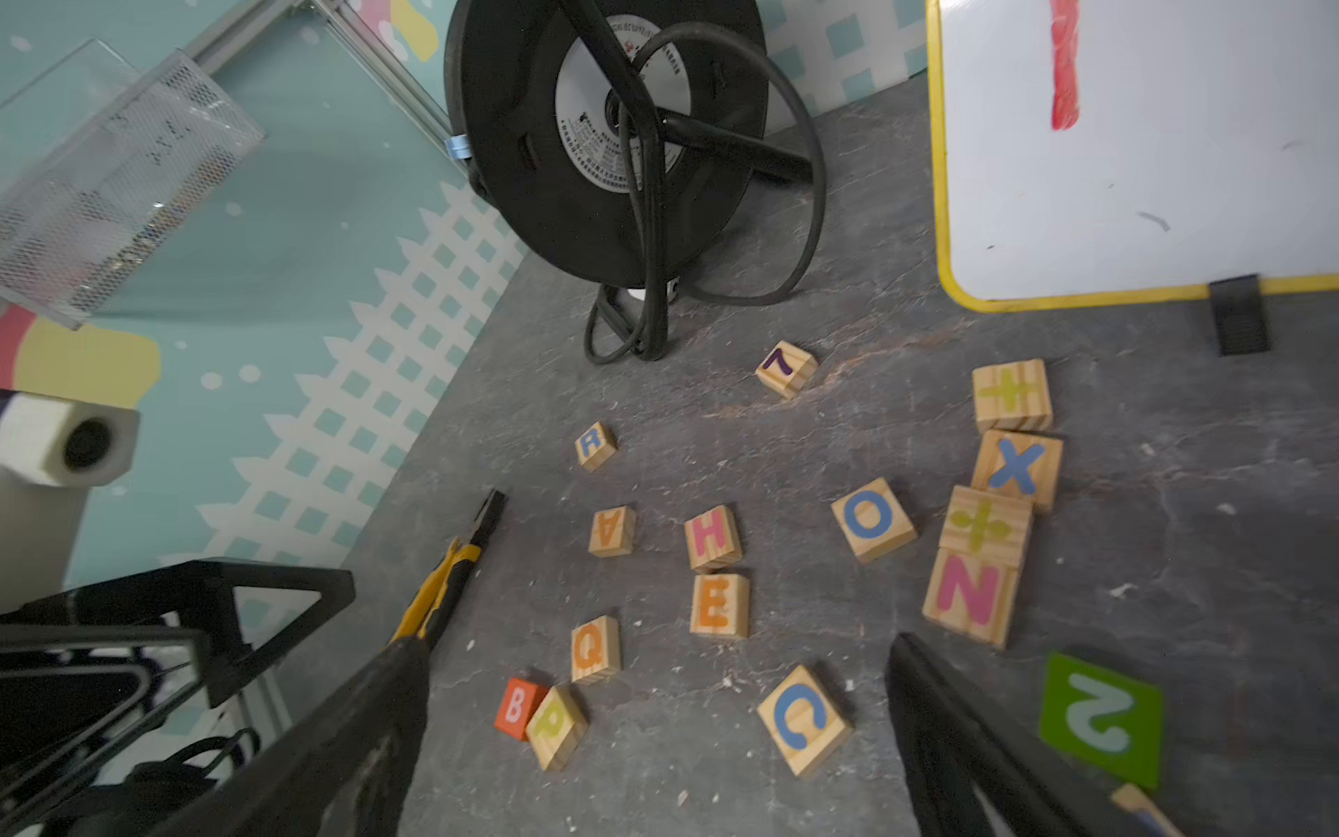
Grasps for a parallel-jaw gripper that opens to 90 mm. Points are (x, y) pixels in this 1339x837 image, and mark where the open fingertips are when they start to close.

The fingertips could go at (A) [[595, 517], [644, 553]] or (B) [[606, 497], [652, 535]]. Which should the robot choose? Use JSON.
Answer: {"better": "A", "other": "slips"}

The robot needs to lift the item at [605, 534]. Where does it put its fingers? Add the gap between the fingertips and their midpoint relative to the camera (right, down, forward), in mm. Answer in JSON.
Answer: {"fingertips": [[601, 576], [638, 497]], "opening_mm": 60, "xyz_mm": [-29, 91, 353]}

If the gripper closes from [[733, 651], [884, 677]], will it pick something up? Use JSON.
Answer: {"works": false, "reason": "slips"}

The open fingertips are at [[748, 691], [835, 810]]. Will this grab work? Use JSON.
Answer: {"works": true}

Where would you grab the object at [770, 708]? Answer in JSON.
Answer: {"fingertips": [[768, 760], [849, 679]]}

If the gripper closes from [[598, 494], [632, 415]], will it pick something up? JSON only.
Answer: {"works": false, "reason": "slips"}

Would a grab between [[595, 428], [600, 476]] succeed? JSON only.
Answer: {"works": true}

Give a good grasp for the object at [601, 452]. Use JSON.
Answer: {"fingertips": [[577, 467], [621, 430]]}

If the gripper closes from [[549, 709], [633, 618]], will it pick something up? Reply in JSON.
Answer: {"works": false, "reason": "blocked"}

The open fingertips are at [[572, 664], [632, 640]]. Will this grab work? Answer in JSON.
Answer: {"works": true}

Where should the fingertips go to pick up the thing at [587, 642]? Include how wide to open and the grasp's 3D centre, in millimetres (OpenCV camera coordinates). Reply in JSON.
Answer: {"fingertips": [[599, 717], [604, 596]], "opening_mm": 69, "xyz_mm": [-37, 152, 310]}

